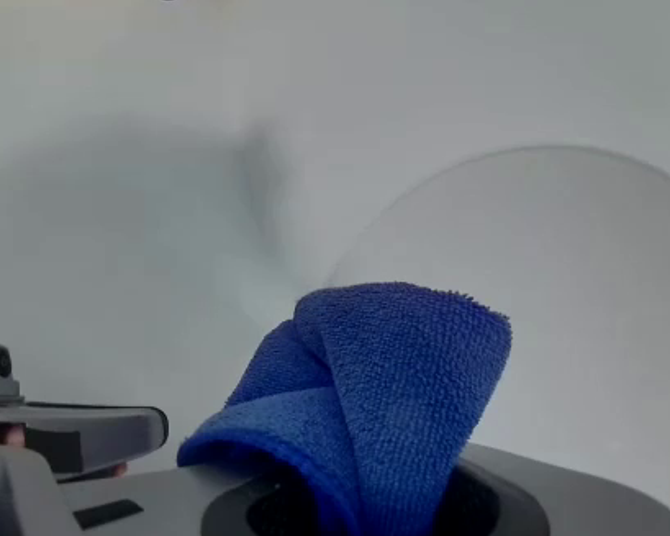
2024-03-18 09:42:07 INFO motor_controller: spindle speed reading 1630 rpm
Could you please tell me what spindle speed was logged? 1630 rpm
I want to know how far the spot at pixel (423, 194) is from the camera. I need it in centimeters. 43.1
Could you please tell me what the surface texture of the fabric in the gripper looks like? Fuzzy, with small looped bumps
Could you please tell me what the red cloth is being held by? The cloth is actually blue; a gripper holds it.
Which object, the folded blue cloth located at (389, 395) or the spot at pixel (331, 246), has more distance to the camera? spot at pixel (331, 246)
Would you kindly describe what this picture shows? A gripper holds a folded blue cloth in front of a pale, whitish surface with a faint curved outline on it.
